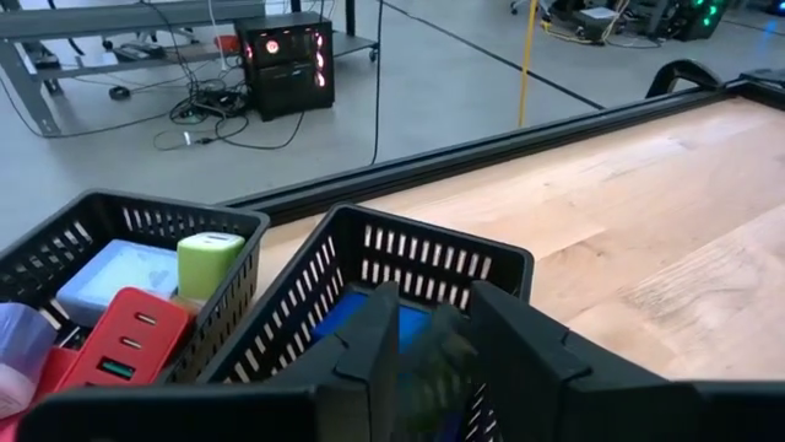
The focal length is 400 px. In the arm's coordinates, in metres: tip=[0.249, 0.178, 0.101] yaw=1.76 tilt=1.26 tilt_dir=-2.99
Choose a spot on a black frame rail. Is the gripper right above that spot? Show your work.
Black frame rail: at (491, 147)
Where the gripper would land: below the image
Offset right in the image ≈ 0.085 m
Offset up in the image ≈ 0.254 m
Image right, in the arm's axes = (cos(yaw), sin(yaw)) = (cos(1.76), sin(1.76)) = (-0.188, 0.982)
Image up, in the arm's axes = (-sin(yaw), cos(yaw)) = (-0.982, -0.188)
Move = offset right × image right + offset up × image up = 0.085 × (-0.188, 0.982) + 0.254 × (-0.982, -0.188) = (-0.265, 0.036) m
Goal = tip + move = (0.249, 0.178) + (-0.265, 0.036) = (-0.016, 0.214) m
Distance to move = √((-0.265)² + 0.036²) = 0.267 m
Lined up (within 0.02 m)? 0.267 ≥ 0.02, so no
